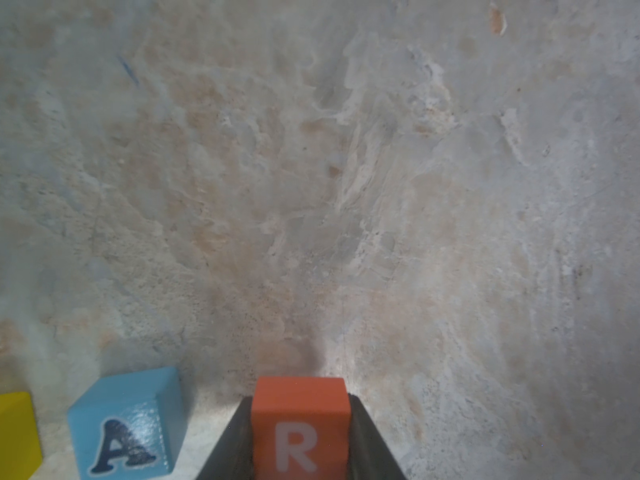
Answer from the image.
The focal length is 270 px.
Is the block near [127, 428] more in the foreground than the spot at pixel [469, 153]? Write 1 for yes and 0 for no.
1

